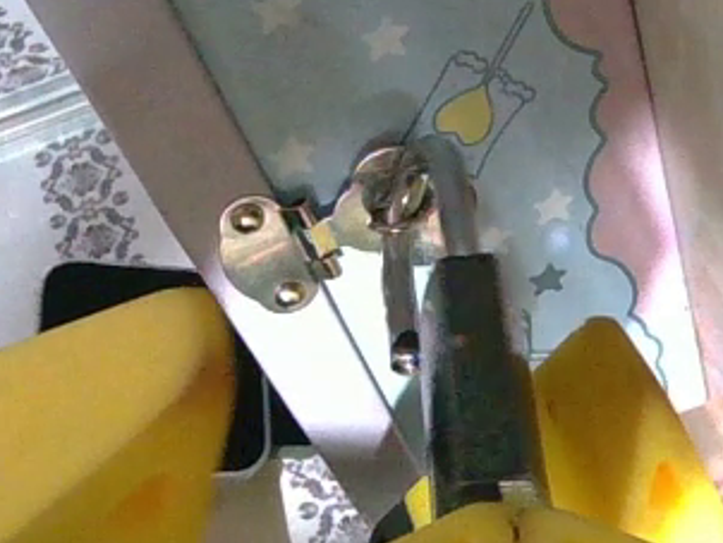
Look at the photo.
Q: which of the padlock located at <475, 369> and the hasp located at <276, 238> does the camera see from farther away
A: hasp
